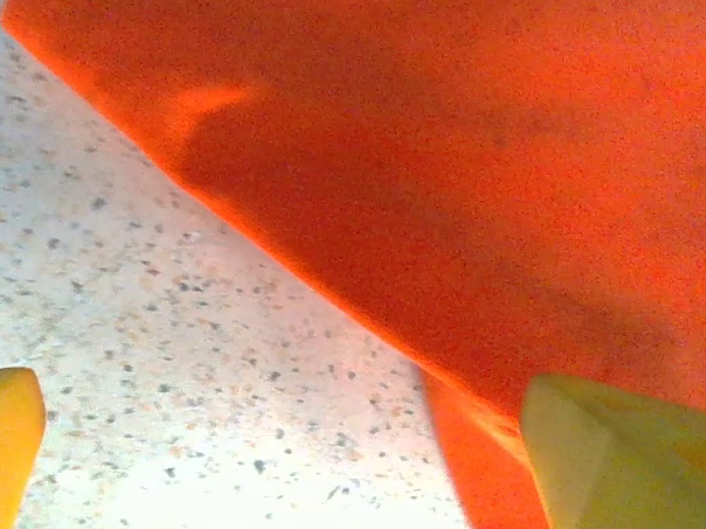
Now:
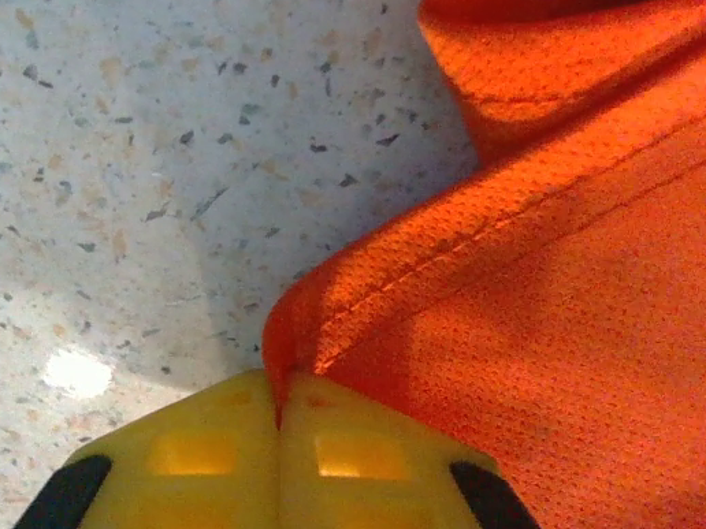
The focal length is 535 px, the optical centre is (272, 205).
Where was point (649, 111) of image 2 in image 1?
out of view
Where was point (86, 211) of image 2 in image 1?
out of view
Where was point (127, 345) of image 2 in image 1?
out of view
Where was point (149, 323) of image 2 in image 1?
out of view
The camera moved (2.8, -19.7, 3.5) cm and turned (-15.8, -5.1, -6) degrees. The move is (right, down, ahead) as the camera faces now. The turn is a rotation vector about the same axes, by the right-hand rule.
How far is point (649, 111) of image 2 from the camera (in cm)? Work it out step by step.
In image 1: out of view, so can't triangulate
Depth by eye ≈ 7.1 cm
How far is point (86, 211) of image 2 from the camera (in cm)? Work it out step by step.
In image 1: out of view, so can't triangulate
Depth by eye ≈ 8.8 cm
